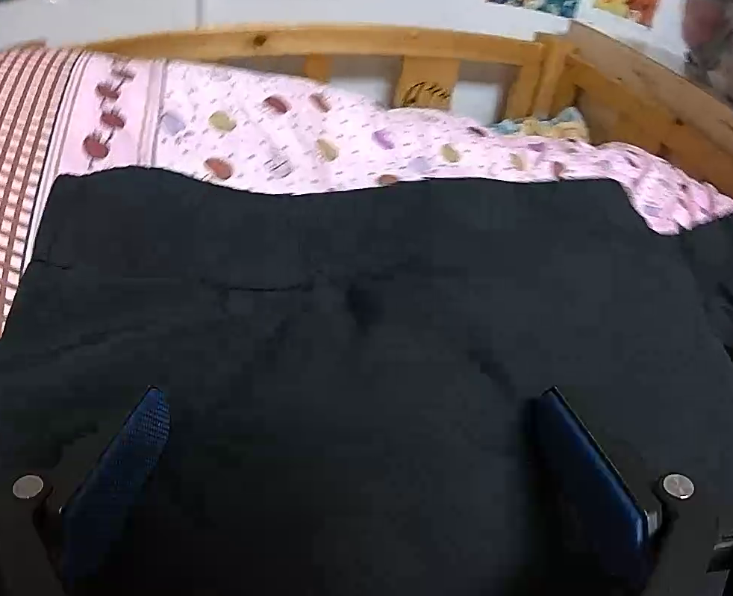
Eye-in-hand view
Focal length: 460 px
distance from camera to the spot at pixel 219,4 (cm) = 64.1
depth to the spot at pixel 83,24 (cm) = 57.2
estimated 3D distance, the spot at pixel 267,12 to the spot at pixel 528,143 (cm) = 53.1
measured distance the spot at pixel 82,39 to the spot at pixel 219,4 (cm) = 25.3
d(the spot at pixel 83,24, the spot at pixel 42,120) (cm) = 56.6
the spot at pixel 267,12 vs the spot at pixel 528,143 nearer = spot at pixel 528,143
